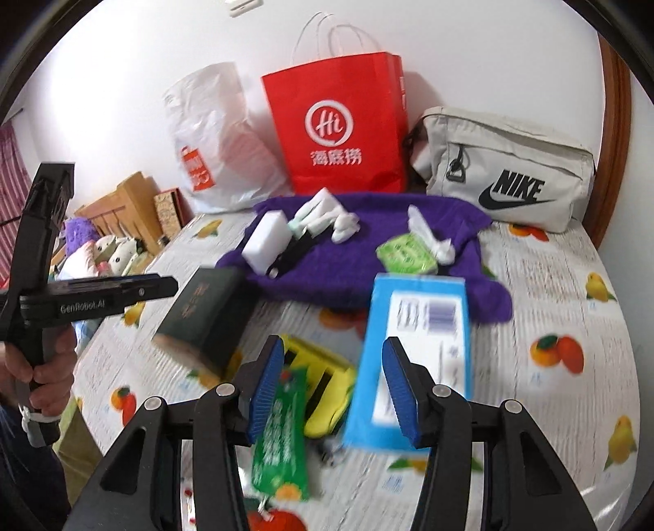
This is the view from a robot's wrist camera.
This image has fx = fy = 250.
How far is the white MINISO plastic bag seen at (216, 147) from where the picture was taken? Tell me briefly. The camera is 38.0 centimeters from the white MINISO plastic bag seen at (216, 147).
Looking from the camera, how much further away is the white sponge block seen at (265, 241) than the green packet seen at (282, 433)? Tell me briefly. 14.3 centimeters more distance.
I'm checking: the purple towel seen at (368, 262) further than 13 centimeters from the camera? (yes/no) yes
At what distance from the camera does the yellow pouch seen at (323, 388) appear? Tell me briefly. The camera is 20.2 centimeters from the yellow pouch seen at (323, 388).
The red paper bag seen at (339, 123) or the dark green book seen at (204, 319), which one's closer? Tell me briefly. The dark green book, I think.
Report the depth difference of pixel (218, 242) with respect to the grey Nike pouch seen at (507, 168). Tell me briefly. Pixel (218, 242) is farther by 15.8 centimeters.
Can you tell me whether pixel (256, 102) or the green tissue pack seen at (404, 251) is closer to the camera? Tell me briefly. The green tissue pack seen at (404, 251).
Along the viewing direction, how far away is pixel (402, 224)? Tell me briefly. Somewhere near 37.9 centimeters.
